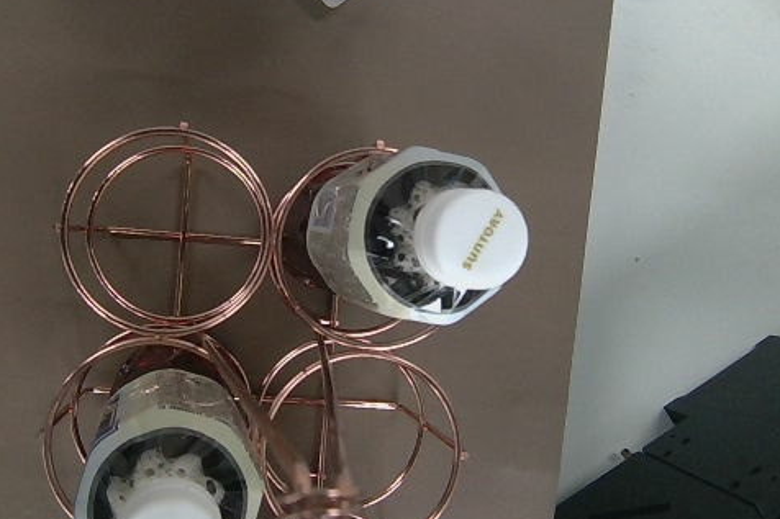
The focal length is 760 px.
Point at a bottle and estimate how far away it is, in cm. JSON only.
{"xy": [169, 496], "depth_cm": 22.8}
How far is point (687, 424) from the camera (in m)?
0.508
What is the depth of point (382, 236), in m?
0.249
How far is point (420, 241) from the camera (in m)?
0.225
